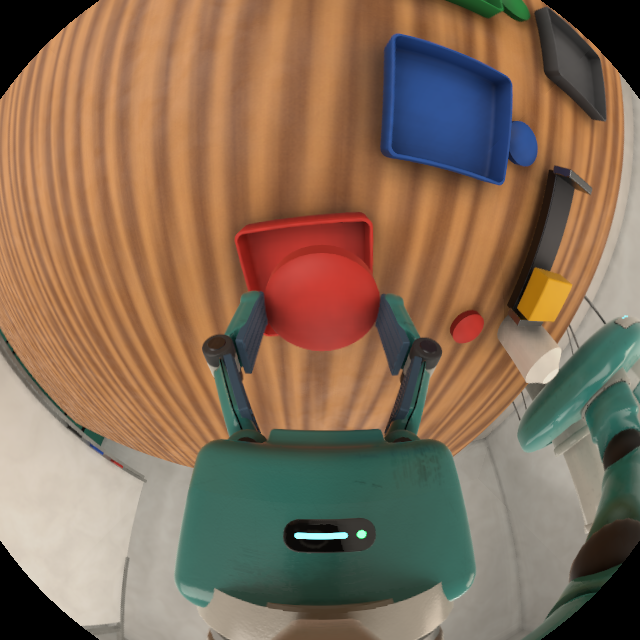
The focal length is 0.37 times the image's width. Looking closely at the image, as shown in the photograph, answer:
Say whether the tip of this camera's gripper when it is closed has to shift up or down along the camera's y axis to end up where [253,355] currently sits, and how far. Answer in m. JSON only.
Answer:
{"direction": "down", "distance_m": 0.020}

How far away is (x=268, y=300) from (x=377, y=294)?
2.51 inches

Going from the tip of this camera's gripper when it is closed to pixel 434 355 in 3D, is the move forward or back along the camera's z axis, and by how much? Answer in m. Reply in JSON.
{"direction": "back", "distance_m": 0.042}

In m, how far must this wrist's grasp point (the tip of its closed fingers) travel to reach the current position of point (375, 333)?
0.152

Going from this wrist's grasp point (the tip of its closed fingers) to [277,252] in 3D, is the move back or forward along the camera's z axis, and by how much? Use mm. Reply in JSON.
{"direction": "forward", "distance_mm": 72}

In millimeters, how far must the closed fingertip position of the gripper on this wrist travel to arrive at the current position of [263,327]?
36

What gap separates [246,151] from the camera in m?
0.153

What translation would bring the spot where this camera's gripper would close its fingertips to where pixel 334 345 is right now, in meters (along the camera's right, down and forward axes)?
(0.008, 0.018, 0.016)

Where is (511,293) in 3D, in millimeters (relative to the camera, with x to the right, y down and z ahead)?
(250, -35, 233)

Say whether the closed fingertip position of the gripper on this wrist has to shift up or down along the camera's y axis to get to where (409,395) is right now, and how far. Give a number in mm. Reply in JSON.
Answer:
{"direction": "down", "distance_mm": 30}

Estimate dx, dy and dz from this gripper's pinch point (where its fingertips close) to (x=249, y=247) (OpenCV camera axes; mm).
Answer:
(-66, -65, 66)

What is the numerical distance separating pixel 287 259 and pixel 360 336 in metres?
0.066

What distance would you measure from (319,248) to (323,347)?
0.211 feet

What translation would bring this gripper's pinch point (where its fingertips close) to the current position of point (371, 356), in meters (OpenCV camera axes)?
(0.066, 0.049, 0.160)

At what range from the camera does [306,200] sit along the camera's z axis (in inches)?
7.16

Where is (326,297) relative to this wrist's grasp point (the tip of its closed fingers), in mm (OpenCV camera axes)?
(2, -11, -9)

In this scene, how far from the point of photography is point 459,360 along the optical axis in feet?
1.006

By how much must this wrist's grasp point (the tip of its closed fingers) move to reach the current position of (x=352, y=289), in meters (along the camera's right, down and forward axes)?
(0.016, -0.015, -0.010)

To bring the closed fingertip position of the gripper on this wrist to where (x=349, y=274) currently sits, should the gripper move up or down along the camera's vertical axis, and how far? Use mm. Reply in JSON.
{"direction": "up", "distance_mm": 23}

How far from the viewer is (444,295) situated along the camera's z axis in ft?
0.782
